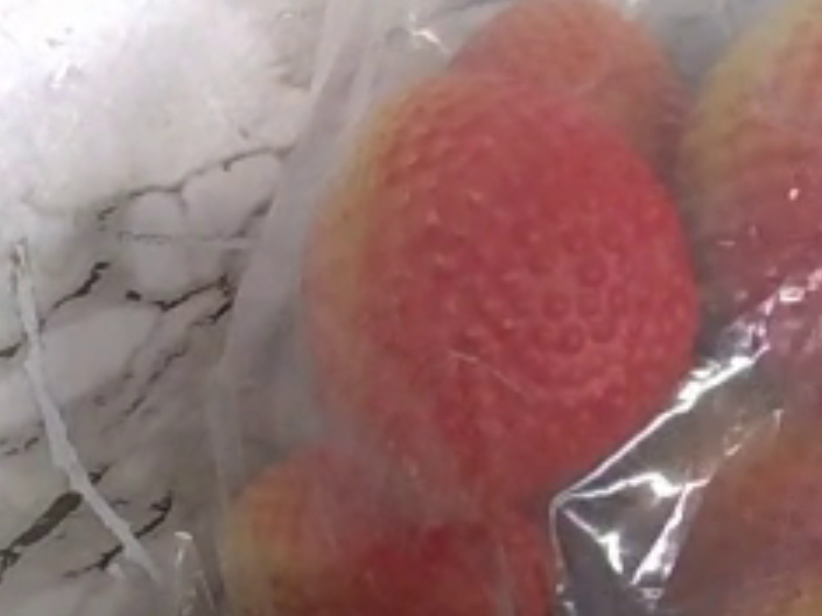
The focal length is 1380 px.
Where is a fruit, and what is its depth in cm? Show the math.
Location: (505, 309)
Edge pixels: (350, 427), (630, 148)
Size in pixels = √((630 − 350)² + (427 − 148)²) = 395 px
Physical size ≈ 3.6 cm
Depth = focal length × physical size / size in pixels = 1380 × 3.6 / 395 = 12.6 cm
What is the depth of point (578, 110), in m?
0.13
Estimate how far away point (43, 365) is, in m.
0.15
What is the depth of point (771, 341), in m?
0.12
